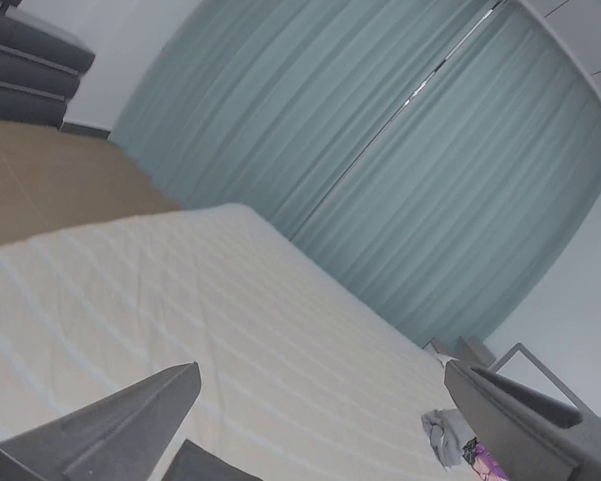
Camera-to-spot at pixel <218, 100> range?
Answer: 1.66m
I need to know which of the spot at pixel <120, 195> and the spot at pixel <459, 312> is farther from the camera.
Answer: The spot at pixel <459, 312>
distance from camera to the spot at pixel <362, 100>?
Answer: 1.56m
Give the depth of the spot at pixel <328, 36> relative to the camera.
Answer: 1.49m
